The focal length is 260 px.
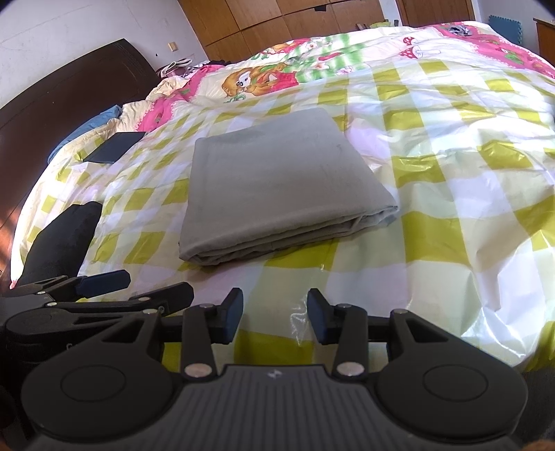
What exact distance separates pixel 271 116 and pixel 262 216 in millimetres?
307

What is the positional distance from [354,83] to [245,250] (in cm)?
43.9

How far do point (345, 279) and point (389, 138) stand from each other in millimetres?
217

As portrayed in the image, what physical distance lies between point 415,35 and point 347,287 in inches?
37.15

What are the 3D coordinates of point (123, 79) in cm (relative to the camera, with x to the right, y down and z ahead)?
(-86.4, -87.5, 112.3)

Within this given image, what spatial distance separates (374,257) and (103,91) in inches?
58.59

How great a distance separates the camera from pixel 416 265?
15.1cm

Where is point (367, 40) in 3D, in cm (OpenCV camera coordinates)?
(36.1, -73.0, 74.8)

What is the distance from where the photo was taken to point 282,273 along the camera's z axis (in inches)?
7.66

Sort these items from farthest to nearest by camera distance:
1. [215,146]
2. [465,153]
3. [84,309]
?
[215,146]
[465,153]
[84,309]

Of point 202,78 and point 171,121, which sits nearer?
point 171,121

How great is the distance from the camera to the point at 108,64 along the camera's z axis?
1.03 meters

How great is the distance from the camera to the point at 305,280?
0.602 feet

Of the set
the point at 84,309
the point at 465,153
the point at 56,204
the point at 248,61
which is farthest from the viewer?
the point at 248,61

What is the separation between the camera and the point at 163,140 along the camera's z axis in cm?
63.3

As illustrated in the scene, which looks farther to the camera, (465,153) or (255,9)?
(255,9)

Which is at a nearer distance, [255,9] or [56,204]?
[56,204]

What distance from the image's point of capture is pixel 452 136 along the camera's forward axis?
0.804 feet

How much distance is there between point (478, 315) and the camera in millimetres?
117

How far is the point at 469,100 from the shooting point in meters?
0.28

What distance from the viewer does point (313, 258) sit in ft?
0.65

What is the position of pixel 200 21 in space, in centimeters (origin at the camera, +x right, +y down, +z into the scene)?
(-67.6, -195.9, 176.1)

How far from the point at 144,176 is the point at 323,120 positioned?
14.92 inches
